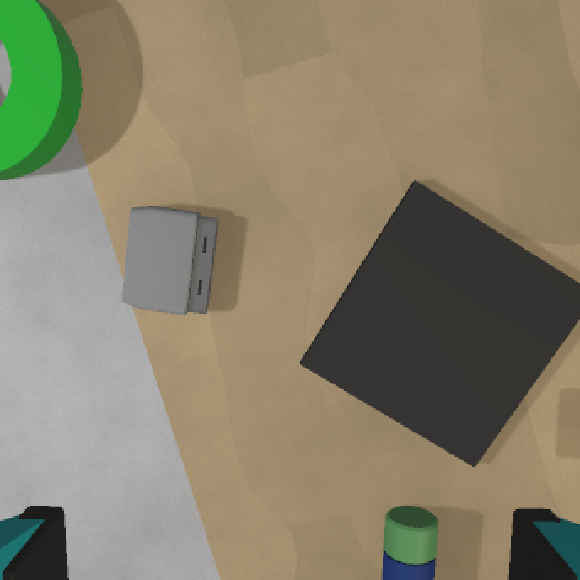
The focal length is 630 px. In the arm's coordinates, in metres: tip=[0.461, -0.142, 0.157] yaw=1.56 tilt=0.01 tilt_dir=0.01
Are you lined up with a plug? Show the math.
Plug: at (169, 260)
Going straight down, the gripper lands at: (286, 400)
Offset right in the picture ≈ -0.038 m
Offset up in the picture ≈ 0.051 m
Picture right, in the arm's axes = (cos(yaw), sin(yaw)) = (cos(1.56), sin(1.56)) = (0.011, 1.000)
Picture up, in the arm's axes = (-sin(yaw), cos(yaw)) = (-1.000, 0.011)
Move = offset right × picture right + offset up × picture up = -0.038 × (0.011, 1.000) + 0.051 × (-1.000, 0.011) = (-0.051, -0.037) m
Target = tip + move = (0.461, -0.142) + (-0.051, -0.037) = (0.410, -0.179) m
Length of the move = √((-0.051)² + (-0.037)²) = 0.063 m
Lined up (within 0.02 m)? 0.063 ≥ 0.02, so no
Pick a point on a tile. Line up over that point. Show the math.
Tile: at (445, 324)
Going straight down, the gripper lands at: (286, 400)
Offset right in the picture ≈ 0.055 m
Offset up in the picture ≈ 0.029 m
Picture right, in the arm's axes = (cos(yaw), sin(yaw)) = (cos(1.56), sin(1.56)) = (0.011, 1.000)
Picture up, in the arm's axes = (-sin(yaw), cos(yaw)) = (-1.000, 0.011)
Move = offset right × picture right + offset up × picture up = 0.055 × (0.011, 1.000) + 0.029 × (-1.000, 0.011) = (-0.028, 0.055) m
Target = tip + move = (0.461, -0.142) + (-0.028, 0.055) = (0.433, -0.087) m
Length of the move = √((-0.028)² + 0.055²) = 0.062 m
Lined up before moving (within 0.02 m)? 0.062 ≥ 0.02, so no
